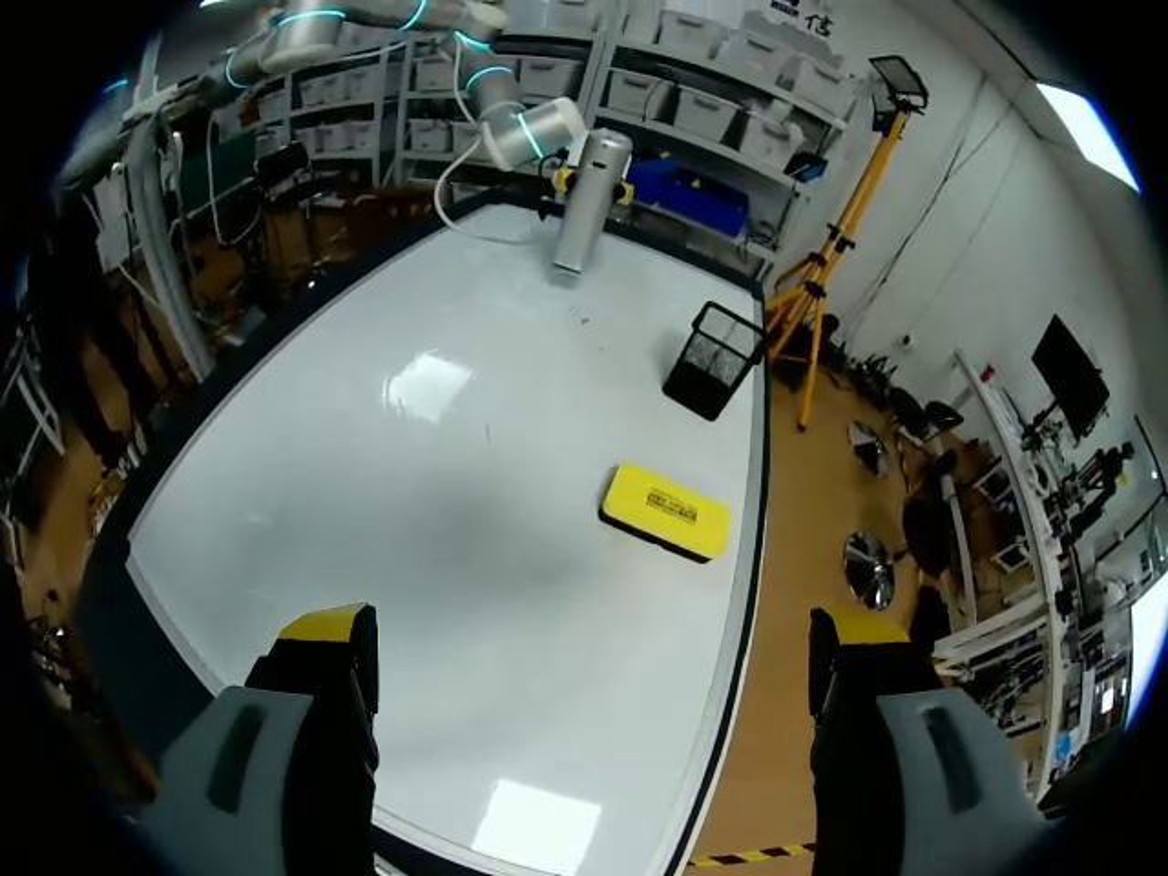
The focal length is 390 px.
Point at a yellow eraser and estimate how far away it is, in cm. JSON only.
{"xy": [646, 506], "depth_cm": 31.4}
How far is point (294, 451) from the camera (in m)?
0.284
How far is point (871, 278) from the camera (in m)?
1.845
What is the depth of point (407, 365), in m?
0.374
